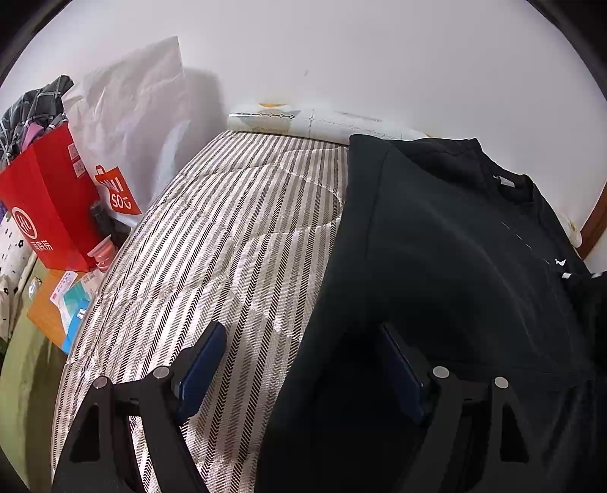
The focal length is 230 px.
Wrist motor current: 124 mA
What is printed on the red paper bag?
It has a white circular logo with small white text below it.
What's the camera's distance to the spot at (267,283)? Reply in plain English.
Approximately 12.4 cm.
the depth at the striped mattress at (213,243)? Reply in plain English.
13.8 cm from the camera.
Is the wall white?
Yes, it is.
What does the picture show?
A robot gripper is held over a bed-like surface with a dark garment laid out on it, with red and white bags off to the left.
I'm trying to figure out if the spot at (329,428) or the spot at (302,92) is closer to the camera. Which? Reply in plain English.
The spot at (329,428) is nearer.
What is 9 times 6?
54
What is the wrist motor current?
124 mA
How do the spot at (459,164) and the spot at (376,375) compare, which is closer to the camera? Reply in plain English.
Should be the spot at (376,375).
